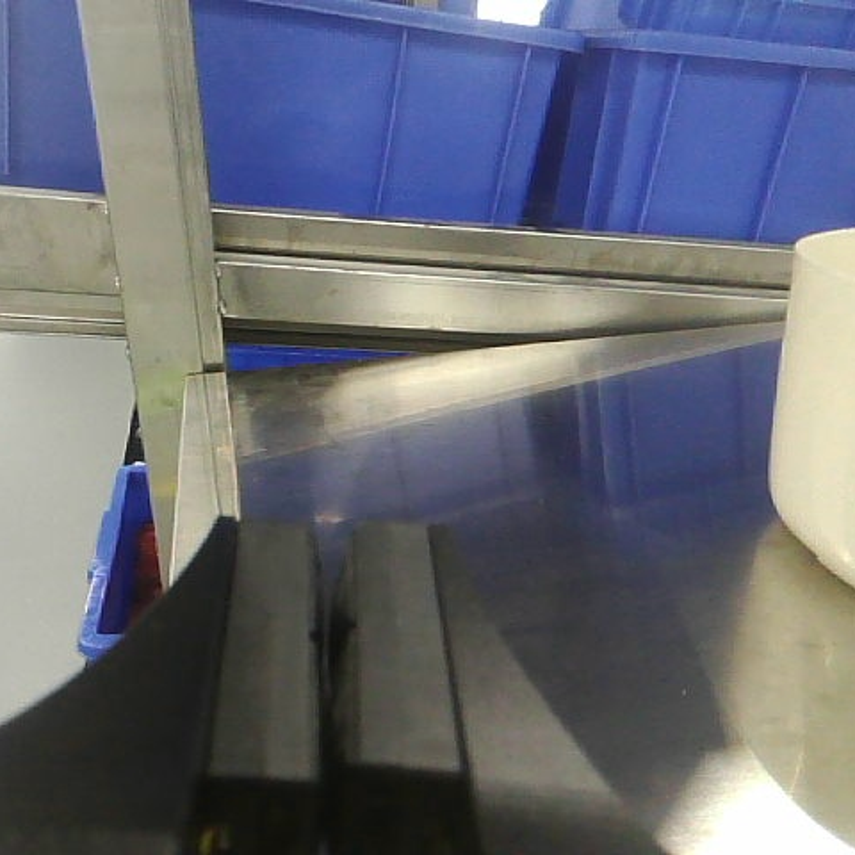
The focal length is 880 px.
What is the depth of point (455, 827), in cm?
6.8
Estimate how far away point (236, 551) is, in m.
0.102
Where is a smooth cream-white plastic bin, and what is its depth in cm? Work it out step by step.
Position in the image: (832, 437)
Opposite edges: (831, 232), (831, 569)
Size in the image = 569 - 232 = 337 px
Actual size ≈ 13.8 cm
Depth = focal length · actual size / size in the image = 880 · 13.8 / 337 = 36.0 cm
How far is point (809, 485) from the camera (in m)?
0.345
